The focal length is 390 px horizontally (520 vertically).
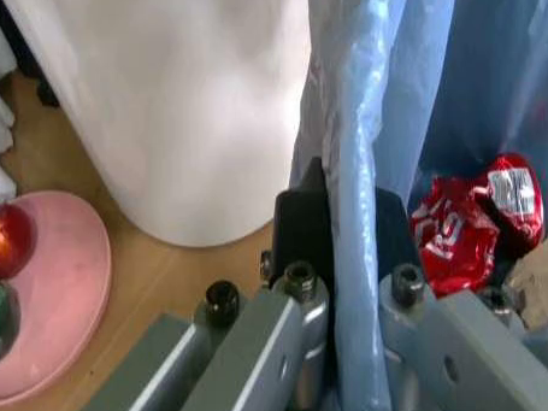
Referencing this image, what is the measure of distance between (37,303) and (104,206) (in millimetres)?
123

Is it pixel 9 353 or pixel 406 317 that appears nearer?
pixel 406 317

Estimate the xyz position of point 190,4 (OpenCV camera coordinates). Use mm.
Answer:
(-61, -111, 284)

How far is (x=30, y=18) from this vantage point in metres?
0.326

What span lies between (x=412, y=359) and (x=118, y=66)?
31.0cm

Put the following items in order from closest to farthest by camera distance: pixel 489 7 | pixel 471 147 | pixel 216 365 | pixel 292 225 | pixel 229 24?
1. pixel 216 365
2. pixel 292 225
3. pixel 489 7
4. pixel 471 147
5. pixel 229 24

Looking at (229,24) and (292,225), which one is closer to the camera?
(292,225)

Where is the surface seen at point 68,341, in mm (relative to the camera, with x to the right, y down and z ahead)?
(-251, 124, 493)

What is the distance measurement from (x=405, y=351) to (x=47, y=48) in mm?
366

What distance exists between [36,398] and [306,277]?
505mm

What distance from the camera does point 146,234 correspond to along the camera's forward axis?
0.558 m

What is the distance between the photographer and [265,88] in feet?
1.233

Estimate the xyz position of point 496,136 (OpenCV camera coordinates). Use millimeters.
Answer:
(134, -31, 223)

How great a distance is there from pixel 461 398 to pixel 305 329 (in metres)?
0.034

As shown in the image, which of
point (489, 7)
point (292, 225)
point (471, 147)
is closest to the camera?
point (292, 225)

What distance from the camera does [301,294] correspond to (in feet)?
0.302

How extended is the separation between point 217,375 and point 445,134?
213 mm

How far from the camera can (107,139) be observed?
41.3cm

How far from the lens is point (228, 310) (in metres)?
0.095

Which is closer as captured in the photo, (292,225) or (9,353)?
(292,225)

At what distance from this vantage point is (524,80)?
19.8 cm

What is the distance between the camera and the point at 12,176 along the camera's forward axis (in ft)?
1.945

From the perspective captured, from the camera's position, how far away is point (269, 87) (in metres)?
0.379
